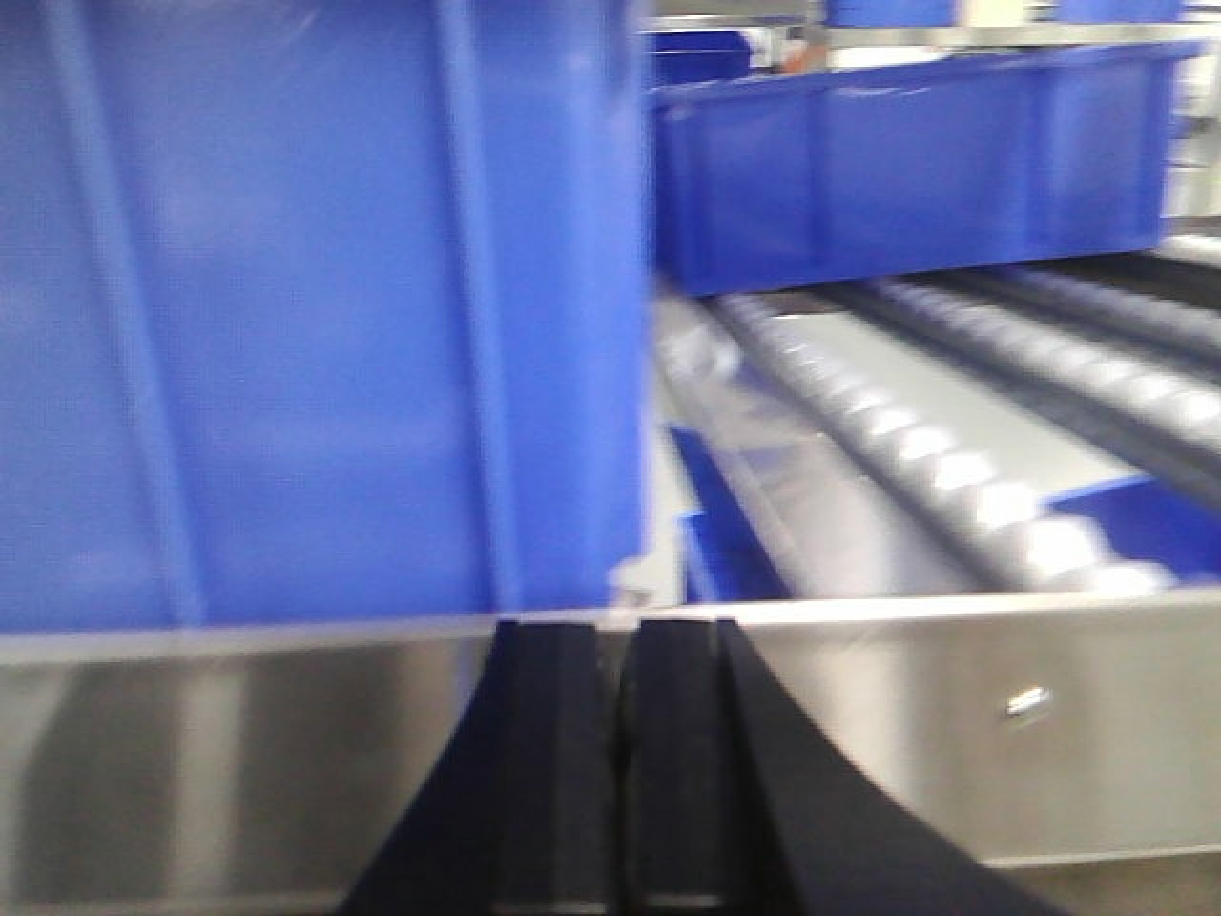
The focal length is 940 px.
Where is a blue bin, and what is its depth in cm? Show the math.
Pixel: (1002, 157)
Opposite edges: (918, 66), (938, 267)
Size in the image = sqrt((938 - 918)^2 + (267 - 66)^2) = 202 px
True size: about 16.2 cm
Depth = focal length * true size / size in the image = 940 * 16.2 / 202 = 75.4 cm
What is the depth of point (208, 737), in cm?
20.9
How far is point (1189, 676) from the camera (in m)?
0.213
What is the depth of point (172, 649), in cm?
21.0
